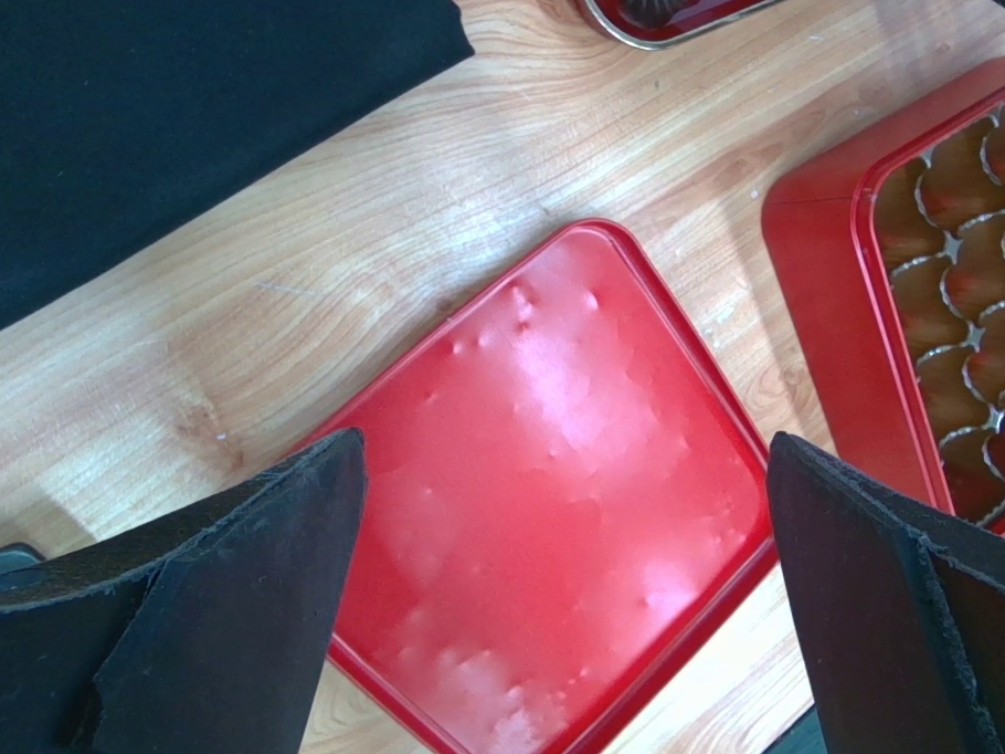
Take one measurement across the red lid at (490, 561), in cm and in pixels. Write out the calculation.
True size ≈ 19.1 cm
Edge pixels: (352, 677), (718, 372)
Size in the image = √((718 − 352)² + (677 − 372)²) = 476 px
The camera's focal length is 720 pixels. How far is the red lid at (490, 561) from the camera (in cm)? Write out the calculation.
Depth = focal length × true size ÷ size in the image = 720 × 19.1 ÷ 476 = 28.9 cm
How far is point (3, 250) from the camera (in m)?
0.20
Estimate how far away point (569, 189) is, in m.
0.28
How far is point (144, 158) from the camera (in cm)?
20.9
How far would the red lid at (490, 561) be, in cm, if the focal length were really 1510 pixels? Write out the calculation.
Depth = focal length × true size ÷ size in the image = 1510 × 19.1 ÷ 476 = 60.6 cm
